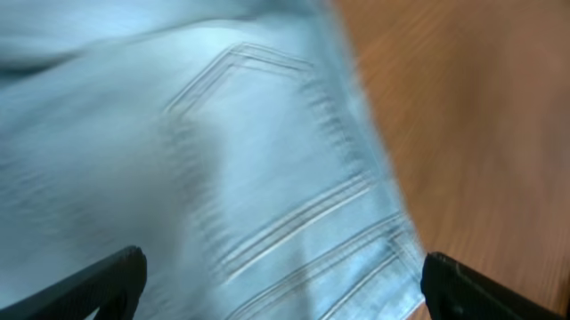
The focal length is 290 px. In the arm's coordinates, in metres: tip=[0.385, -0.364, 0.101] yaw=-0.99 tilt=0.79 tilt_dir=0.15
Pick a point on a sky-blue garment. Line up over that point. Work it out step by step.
Sky-blue garment: pixel (191, 148)
Where the gripper would land: (221, 247)
Gap right in the image: about -0.024 m
Gap up in the image: about 0.065 m
Image right, in the arm's axes = (cos(yaw), sin(yaw)) = (cos(-0.99), sin(-0.99)) = (0.549, -0.836)
Image up, in the arm's axes = (-sin(yaw), cos(yaw)) = (0.836, 0.549)
Move = gap right * image right + gap up * image up = -0.024 * (0.549, -0.836) + 0.065 * (0.836, 0.549) = (0.041, 0.056) m
New position = tip + move = (0.385, -0.364) + (0.041, 0.056) = (0.426, -0.308) m
Length of the move = sqrt(0.041^2 + 0.056^2) = 0.069 m
Lined up already (within 0.02 m)? 0.069 >= 0.02, so no
